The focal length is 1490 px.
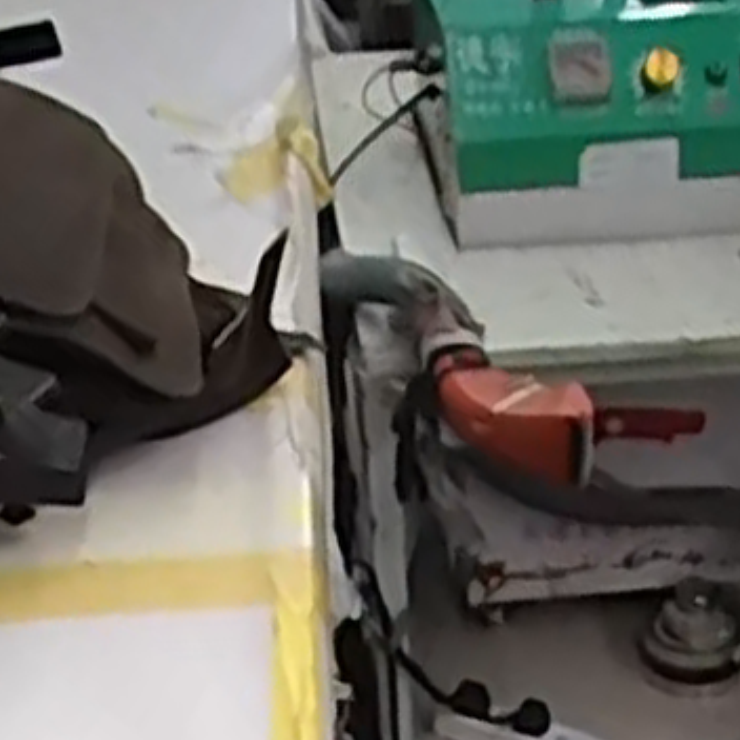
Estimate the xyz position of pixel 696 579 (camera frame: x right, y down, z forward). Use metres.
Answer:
(0.333, 0.212, 1.484)

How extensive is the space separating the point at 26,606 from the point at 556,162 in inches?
30.19

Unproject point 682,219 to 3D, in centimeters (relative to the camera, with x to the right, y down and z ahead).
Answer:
(27.5, -13.2, 131.4)

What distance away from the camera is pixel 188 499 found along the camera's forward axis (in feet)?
2.358

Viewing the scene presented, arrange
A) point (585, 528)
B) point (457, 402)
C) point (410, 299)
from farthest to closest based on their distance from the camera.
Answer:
point (585, 528)
point (410, 299)
point (457, 402)

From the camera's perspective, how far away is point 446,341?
3.454 ft

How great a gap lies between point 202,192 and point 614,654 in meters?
0.709

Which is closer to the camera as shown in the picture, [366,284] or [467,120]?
[366,284]

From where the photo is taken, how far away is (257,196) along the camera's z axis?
1070 millimetres

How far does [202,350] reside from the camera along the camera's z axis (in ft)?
2.420

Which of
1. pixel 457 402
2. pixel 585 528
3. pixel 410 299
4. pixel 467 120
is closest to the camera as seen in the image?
pixel 457 402

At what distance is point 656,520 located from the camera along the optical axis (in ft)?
4.768

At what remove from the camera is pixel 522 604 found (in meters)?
1.532

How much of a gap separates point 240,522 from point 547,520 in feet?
2.607

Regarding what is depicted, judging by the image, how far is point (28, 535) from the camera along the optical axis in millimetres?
695

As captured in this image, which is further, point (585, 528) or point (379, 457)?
point (585, 528)

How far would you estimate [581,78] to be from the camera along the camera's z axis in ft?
4.198

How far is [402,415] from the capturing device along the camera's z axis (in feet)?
3.345

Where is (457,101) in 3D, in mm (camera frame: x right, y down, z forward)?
(75, -224, 1286)

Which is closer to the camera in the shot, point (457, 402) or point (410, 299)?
point (457, 402)

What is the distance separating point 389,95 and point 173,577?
3.126ft

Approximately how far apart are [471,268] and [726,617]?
48.9cm

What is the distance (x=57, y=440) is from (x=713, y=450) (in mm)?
931
